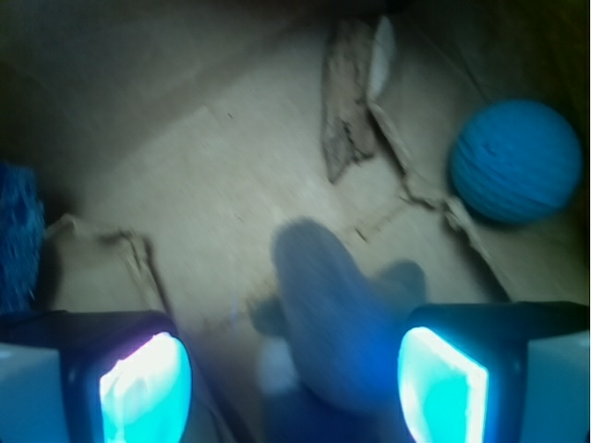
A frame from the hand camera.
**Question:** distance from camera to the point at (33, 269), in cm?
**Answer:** Close to 8.9 centimetres.

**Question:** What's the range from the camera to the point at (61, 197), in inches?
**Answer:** Close to 4.3 inches.

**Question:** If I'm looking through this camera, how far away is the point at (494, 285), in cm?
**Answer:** Roughly 10.7 centimetres.

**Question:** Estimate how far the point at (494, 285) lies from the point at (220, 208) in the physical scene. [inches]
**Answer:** Best guess: 4.1 inches.

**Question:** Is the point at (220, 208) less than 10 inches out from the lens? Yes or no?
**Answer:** Yes

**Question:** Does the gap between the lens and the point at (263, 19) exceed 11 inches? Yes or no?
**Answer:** No

